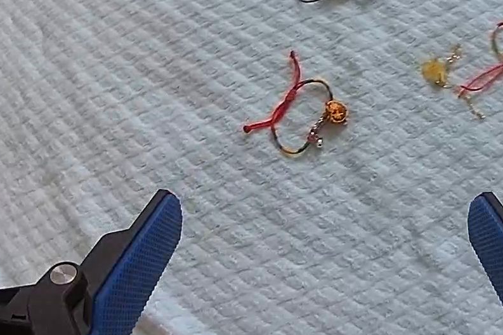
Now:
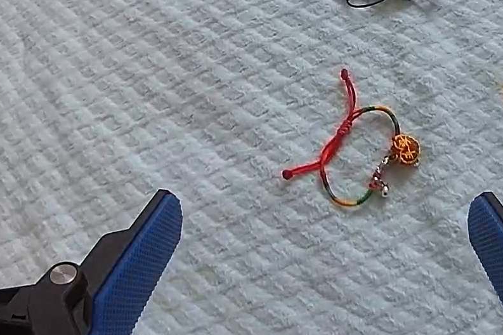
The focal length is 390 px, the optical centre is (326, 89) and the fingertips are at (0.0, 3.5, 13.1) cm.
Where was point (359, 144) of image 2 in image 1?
[302, 108]
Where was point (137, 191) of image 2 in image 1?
[137, 144]
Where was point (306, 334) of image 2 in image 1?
[259, 251]
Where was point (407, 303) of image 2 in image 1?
[335, 231]
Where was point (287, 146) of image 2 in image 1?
[248, 108]
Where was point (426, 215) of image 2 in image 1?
[351, 163]
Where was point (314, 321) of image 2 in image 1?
[265, 242]
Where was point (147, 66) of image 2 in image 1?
[145, 50]
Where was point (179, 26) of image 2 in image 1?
[169, 18]
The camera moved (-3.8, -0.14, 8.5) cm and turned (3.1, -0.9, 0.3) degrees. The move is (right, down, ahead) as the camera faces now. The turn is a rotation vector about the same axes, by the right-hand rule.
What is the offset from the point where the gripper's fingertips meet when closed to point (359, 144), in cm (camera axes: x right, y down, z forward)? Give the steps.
Same point in image 1: (302, 108)
Lens distortion: small
With the camera's turn undone = (302, 108) rotated by (-3.1, 0.9, -0.3) degrees = (308, 129)
Shift in x = 308 - 359 = -51 px
Pixels from centre = 308 - 326 = -18 px
Depth = (focal length * move right - pixels from centre * move ahead) / shift = (390 * (-3.8) - (-18) * 8.5) / (-51) = (-1482 - (-153)) / (-51) = -1329 / (-51) = 26.1 cm
Right of the camera ~ 2.3 cm
Down from the camera ~ 3.8 cm
Offset = (right, down, depth) - fingertips = (2.3, 3.8, 26.1) - (0.0, 3.5, 13.1) = (2.3, 0.3, 13.0) cm
Between the fingers? no
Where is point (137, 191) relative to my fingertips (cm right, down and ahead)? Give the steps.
Same point in image 1: (137, 144)
Lens distortion: too large to triangulate
Estimated depth ~ 24.1 cm
Right of the camera ~ -13.0 cm
Down from the camera ~ 7.1 cm
Offset = (right, down, depth) - fingertips = (-13.0, 7.1, 24.1) - (0.0, 3.5, 13.1) = (-13.0, 3.6, 11.0) cm
Between the fingers? no
